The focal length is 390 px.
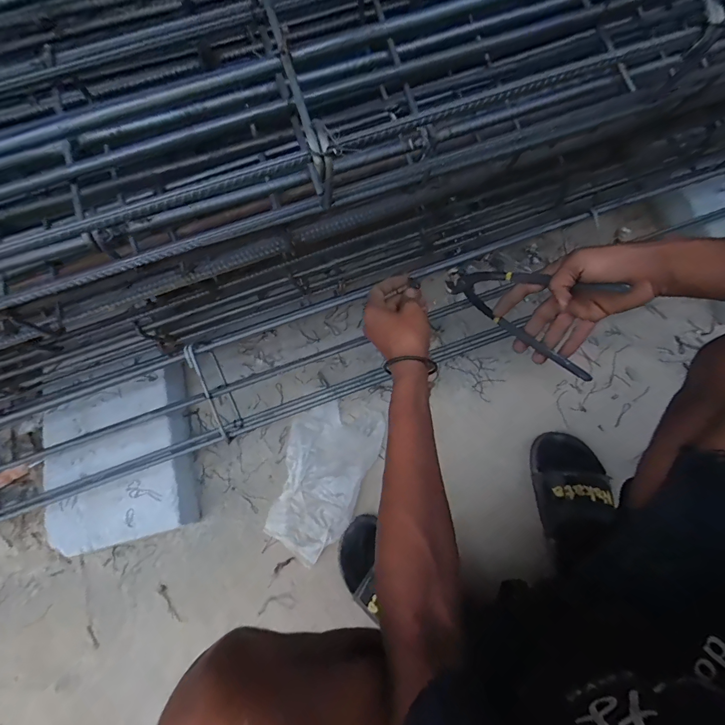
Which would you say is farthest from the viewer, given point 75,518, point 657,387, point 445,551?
point 657,387

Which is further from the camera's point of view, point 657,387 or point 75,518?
point 657,387

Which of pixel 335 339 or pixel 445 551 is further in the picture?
pixel 335 339

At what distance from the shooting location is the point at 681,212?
0.71m

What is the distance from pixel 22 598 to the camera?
2.016 ft

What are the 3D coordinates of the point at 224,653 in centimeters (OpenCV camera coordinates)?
(-9.3, 19.8, 26.4)

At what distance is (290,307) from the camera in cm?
60.0

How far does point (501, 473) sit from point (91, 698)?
697 mm

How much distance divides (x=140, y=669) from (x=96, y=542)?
0.20m

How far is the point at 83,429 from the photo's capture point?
1.988 ft

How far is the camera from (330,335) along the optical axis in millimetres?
716

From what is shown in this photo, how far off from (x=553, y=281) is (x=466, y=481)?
0.35 meters

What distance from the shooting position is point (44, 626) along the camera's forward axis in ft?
1.97

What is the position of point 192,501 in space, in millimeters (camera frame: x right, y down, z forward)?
(-277, 226, 634)

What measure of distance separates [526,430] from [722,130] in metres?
0.57

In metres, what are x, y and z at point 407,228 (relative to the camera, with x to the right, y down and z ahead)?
(0.061, -0.183, 0.533)

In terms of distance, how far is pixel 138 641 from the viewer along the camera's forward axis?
0.59 metres

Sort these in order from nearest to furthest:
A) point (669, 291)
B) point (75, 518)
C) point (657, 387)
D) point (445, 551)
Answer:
point (445, 551)
point (669, 291)
point (75, 518)
point (657, 387)

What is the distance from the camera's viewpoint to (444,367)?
682 millimetres

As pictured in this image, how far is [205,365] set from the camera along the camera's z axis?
0.67 meters

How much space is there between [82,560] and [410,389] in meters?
0.63

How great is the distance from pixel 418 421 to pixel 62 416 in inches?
22.49

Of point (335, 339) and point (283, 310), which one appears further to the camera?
point (335, 339)
